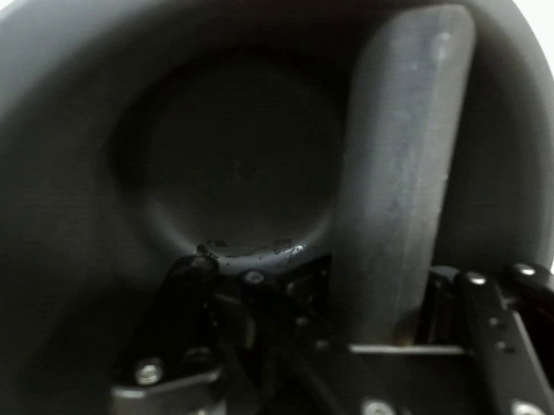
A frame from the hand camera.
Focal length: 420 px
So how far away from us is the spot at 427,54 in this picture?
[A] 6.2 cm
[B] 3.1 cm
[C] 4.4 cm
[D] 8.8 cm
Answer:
D
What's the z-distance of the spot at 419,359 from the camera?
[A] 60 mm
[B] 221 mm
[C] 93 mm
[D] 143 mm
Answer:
C
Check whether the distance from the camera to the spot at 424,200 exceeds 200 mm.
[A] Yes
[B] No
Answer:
B
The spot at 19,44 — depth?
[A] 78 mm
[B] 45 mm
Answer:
A
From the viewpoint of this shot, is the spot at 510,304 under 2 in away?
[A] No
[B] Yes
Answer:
A
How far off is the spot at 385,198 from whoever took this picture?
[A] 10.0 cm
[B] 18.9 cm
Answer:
A
